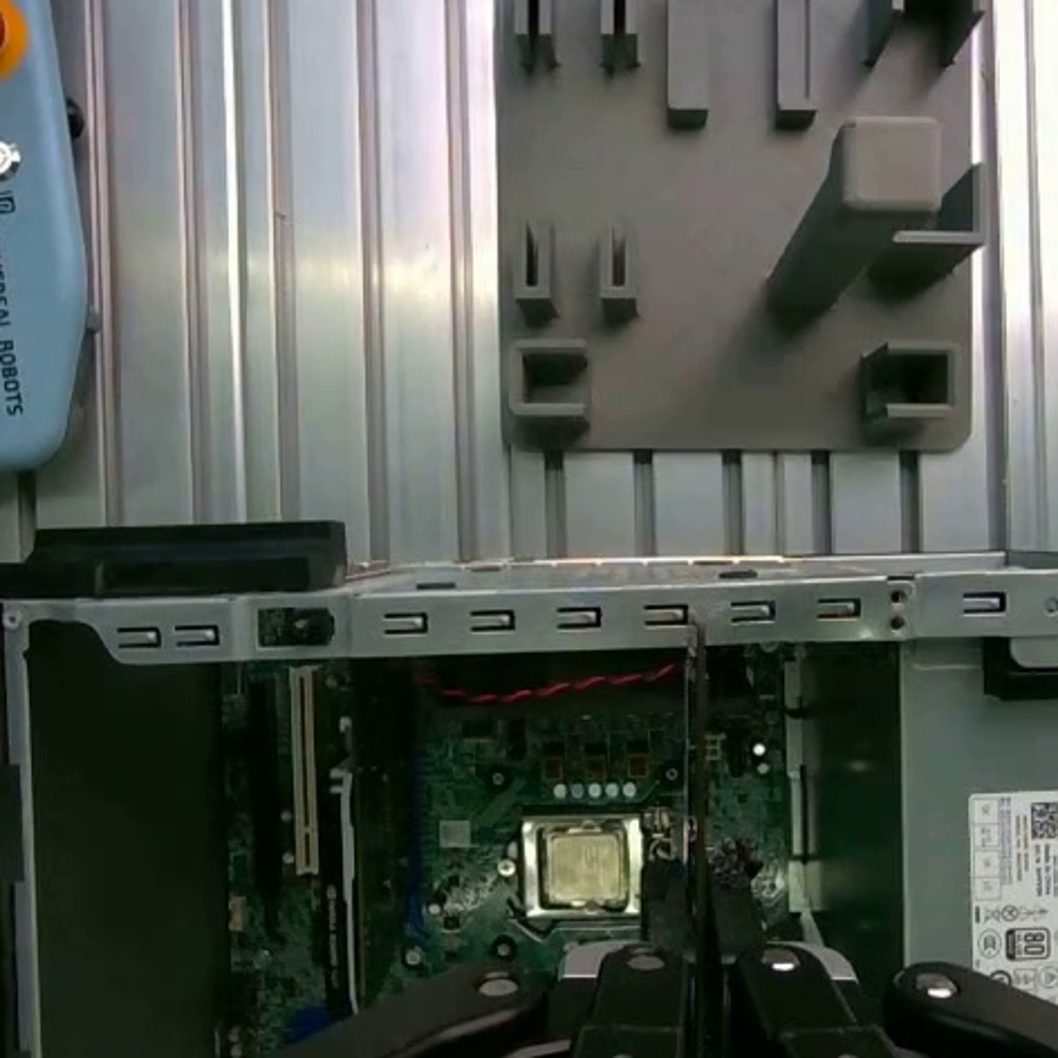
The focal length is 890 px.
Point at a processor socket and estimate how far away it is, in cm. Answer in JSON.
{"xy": [579, 859], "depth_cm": 37.8}
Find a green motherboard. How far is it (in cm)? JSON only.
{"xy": [440, 814], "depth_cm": 38.3}
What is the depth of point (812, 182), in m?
0.387
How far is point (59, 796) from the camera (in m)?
0.248
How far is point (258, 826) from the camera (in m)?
0.377
